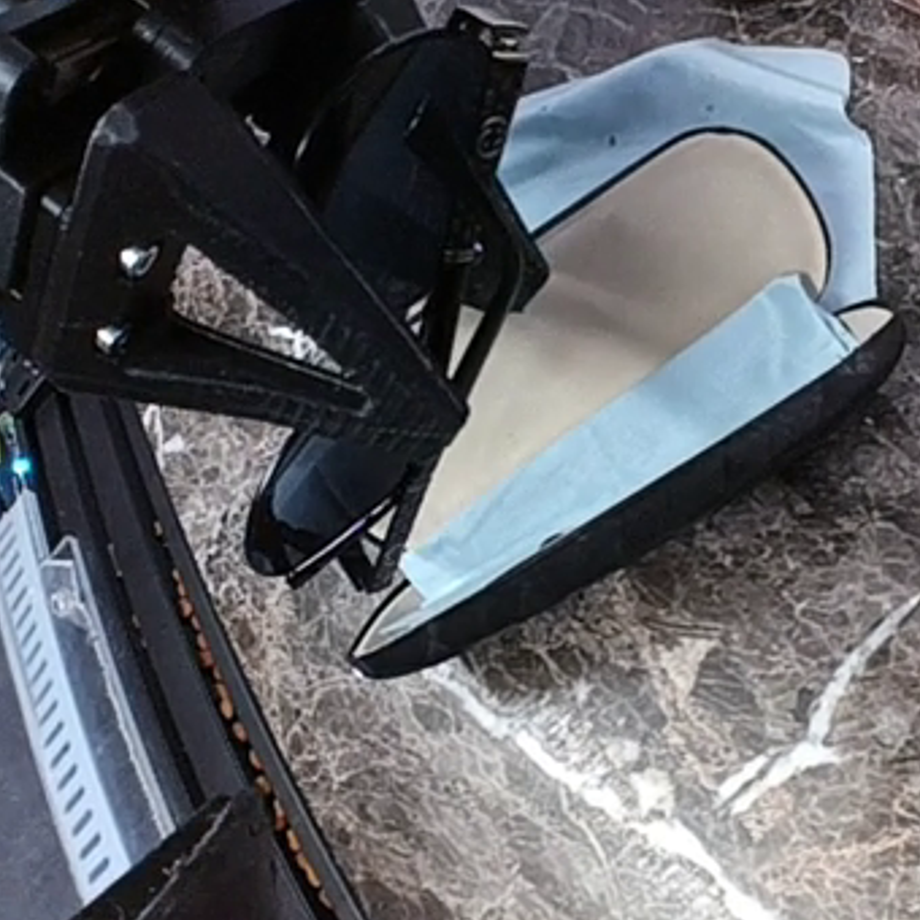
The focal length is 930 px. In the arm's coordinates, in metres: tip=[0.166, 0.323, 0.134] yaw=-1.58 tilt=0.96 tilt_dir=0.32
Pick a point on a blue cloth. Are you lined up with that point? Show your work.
Blue cloth: at (780, 342)
Where the gripper would land, going straight down: (830, 816)
Offset right in the picture ≈ 0.000 m
Offset up in the picture ≈ 0.117 m
Picture right, in the arm's axes = (cos(yaw), sin(yaw)) = (cos(-1.58), sin(-1.58)) = (-0.009, -1.000)
Picture up, in the arm's axes = (-sin(yaw), cos(yaw)) = (1.000, -0.009)
Move = offset right × picture right + offset up × picture up = 0.000 × (-0.009, -1.000) + 0.117 × (1.000, -0.009) = (0.117, -0.001) m
Goal = tip + move = (0.166, 0.323) + (0.117, -0.001) = (0.283, 0.322) m
Length of the move = √(0.117² + (-0.001)²) = 0.117 m
Lined up (within 0.02 m)? 0.117 ≥ 0.02, so no
